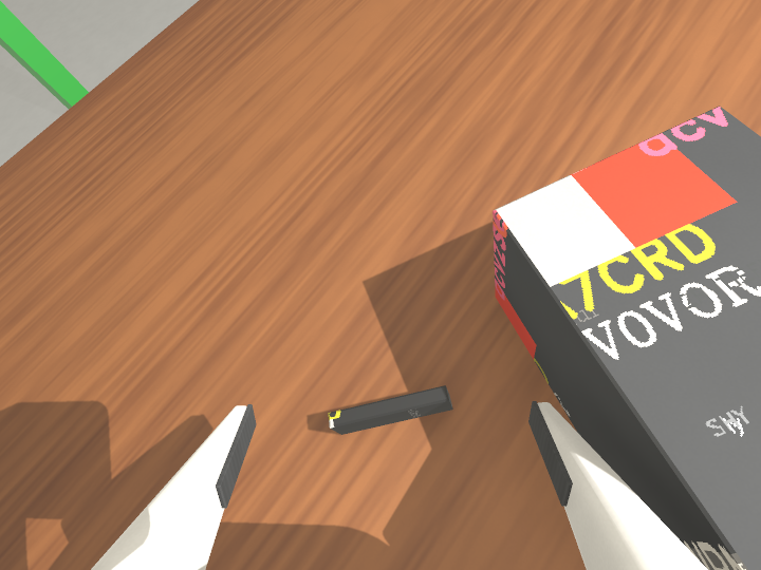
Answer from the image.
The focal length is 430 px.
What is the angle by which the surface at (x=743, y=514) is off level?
About 0°

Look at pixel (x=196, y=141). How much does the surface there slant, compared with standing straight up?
About 90°

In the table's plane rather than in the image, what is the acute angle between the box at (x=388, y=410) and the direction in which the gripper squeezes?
About 9°

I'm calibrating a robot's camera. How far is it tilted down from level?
About 59°

